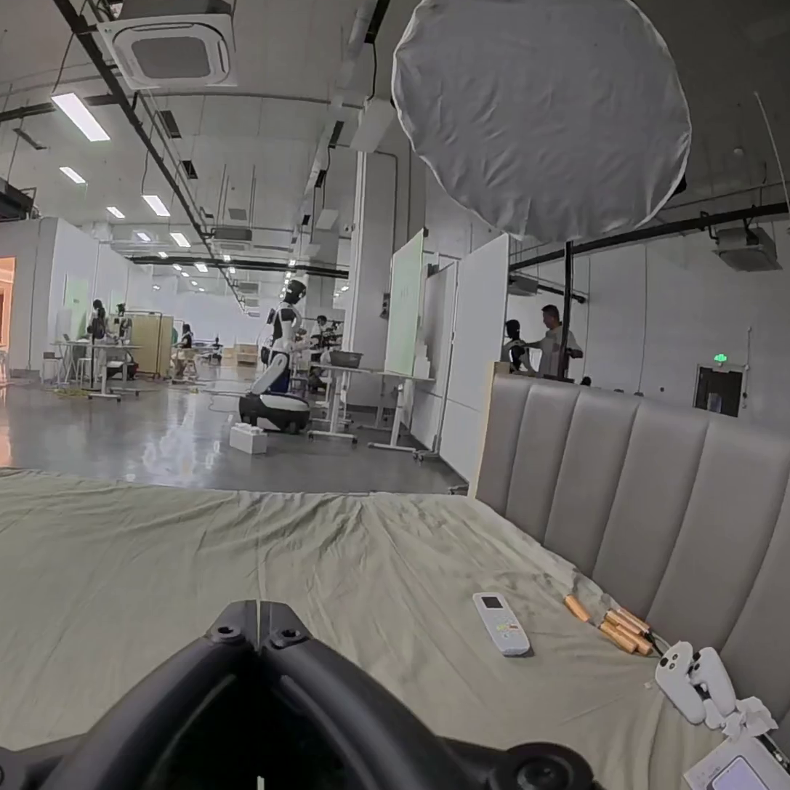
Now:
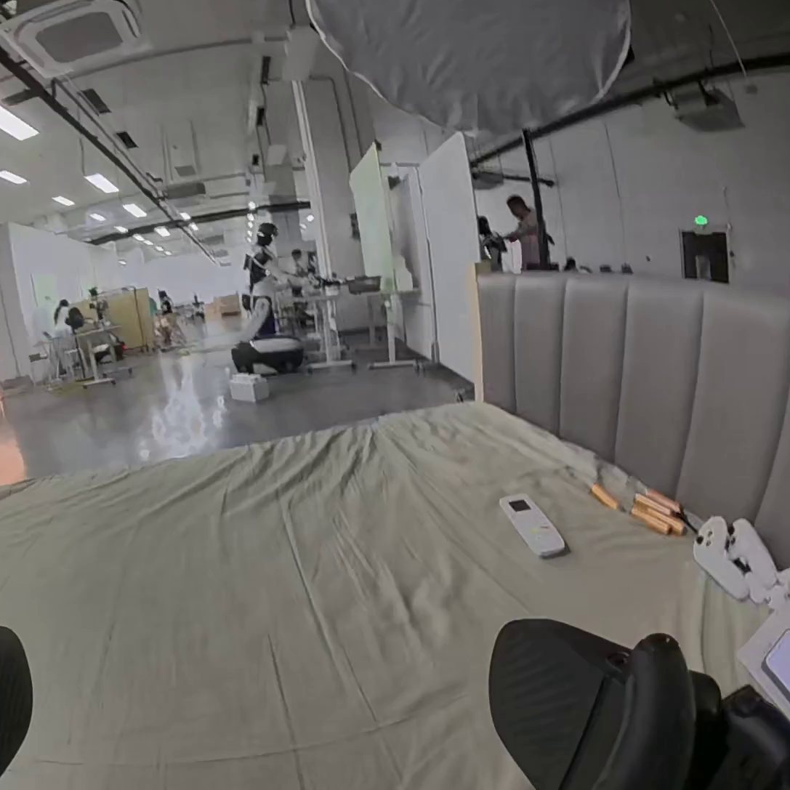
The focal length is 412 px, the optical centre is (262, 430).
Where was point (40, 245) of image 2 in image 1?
[82, 248]
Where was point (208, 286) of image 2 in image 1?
[232, 331]
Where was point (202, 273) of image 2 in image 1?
[228, 317]
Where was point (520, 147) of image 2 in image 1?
[560, 258]
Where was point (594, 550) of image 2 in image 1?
[558, 657]
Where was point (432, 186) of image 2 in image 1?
[468, 282]
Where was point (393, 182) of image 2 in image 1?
[432, 270]
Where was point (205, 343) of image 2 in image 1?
[216, 385]
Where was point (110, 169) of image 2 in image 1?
[167, 193]
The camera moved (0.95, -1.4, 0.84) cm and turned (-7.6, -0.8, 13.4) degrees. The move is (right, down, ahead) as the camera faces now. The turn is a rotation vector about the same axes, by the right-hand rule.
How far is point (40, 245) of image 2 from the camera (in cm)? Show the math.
In image 1: (82, 248)
Lens distortion: too large to triangulate
Depth ≈ 639.7 cm
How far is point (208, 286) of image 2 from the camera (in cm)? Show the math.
In image 1: (232, 331)
Lens distortion: small
Without the rotation = (232, 331) rotated by (7.6, 0.8, -13.4) degrees = (207, 281)
Parallax in y = 281 − 286 = -5 px, too small to triangulate
Depth ≈ 685.2 cm
